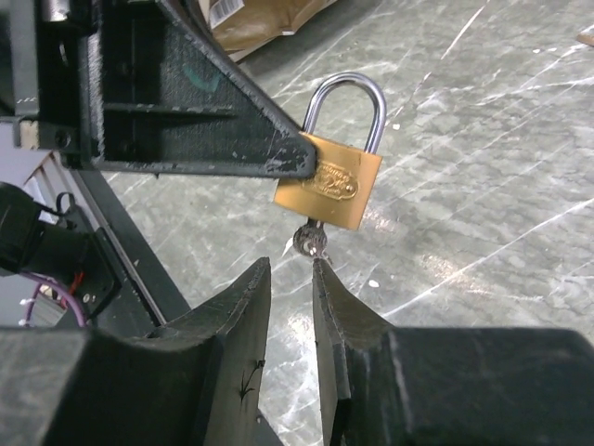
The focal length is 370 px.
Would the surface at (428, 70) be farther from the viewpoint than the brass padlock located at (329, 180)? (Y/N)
Y
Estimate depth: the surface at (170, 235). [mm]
It's about 417 millimetres away.
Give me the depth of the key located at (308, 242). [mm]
It's 145 millimetres away.
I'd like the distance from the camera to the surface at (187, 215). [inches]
Its depth is about 16.4 inches.
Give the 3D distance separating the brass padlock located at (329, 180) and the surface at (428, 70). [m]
It's about 0.253 metres.
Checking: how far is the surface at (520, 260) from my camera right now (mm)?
Roughly 239 millimetres.
